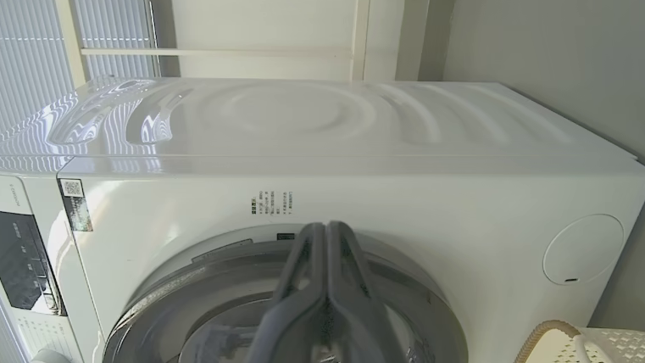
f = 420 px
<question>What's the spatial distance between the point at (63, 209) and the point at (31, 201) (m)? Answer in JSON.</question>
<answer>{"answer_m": 0.029}</answer>
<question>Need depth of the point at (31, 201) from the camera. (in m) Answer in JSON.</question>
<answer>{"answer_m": 0.380}</answer>
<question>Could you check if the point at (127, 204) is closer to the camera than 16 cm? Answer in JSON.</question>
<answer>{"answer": false}</answer>
